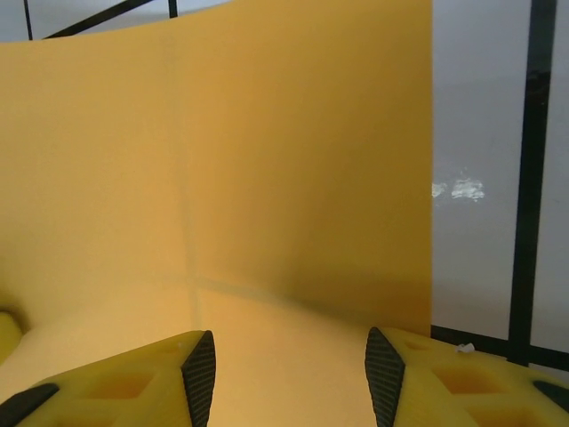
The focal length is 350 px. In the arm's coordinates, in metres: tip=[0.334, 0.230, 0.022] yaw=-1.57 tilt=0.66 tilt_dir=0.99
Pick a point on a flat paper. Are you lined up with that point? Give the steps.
Flat paper: pixel (293, 160)
Going straight down, the gripper lands at: (314, 329)
Gap right in the picture ≈ -0.005 m
Gap up in the picture ≈ 0.049 m
Picture right, in the arm's axes = (cos(yaw), sin(yaw)) = (cos(-1.57), sin(-1.57)) = (0.001, -1.000)
Picture up, in the arm's axes = (-sin(yaw), cos(yaw)) = (1.000, 0.001)
Move = gap right × picture right + gap up × picture up = -0.005 × (0.001, -1.000) + 0.049 × (1.000, 0.001) = (0.049, 0.005) m
Target = tip + move = (0.334, 0.230) + (0.049, 0.005) = (0.383, 0.235) m
Distance to move = √(0.049² + 0.005²) = 0.049 m
Lined up (within 0.02 m)? 0.049 ≥ 0.02, so no
